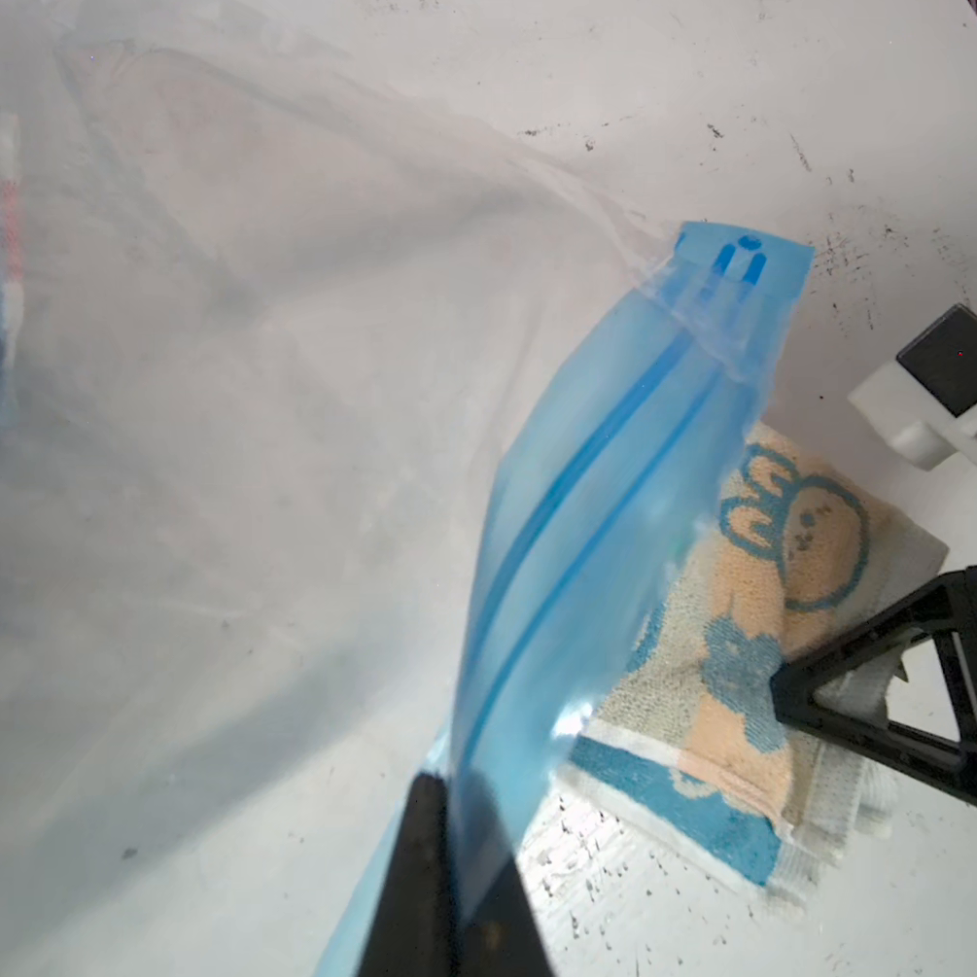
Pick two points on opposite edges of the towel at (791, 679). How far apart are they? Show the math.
Actual span ≈ 14.8 cm
Opposite edges: (692, 858), (888, 507)
Span in the image = √((888 - 692)² + (858 - 507)²) = 402 px
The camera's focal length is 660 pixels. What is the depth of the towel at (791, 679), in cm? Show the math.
Depth = focal length × actual span / span in the image = 660 × 14.8 / 402 = 24.3 cm
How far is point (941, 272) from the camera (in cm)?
35.9
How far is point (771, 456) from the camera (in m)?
0.268
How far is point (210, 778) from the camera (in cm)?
19.5
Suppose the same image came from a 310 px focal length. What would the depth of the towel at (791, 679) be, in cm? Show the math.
Depth = focal length × actual span / span in the image = 310 × 14.8 / 402 = 11.4 cm
